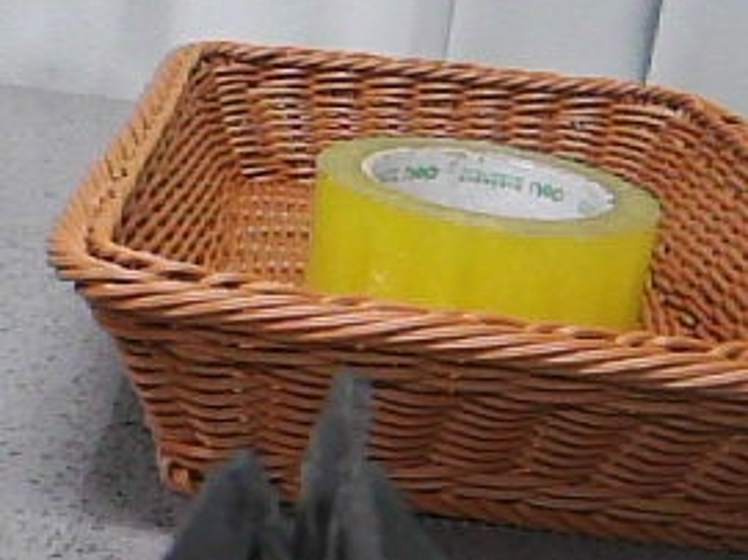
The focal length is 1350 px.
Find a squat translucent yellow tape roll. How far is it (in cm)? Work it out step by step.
Position in the image: (459, 224)
Endpoints: (315, 206), (652, 249)
Apparent size = √((652 − 315)² + (249 − 206)²) = 340 px
Actual size ≈ 10.4 cm
Depth = focal length × actual size ÷ apparent size = 1350 × 10.4 ÷ 340 = 41.3 cm
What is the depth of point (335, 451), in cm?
11.8
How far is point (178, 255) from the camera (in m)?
0.441
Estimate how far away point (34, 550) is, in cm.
31.6
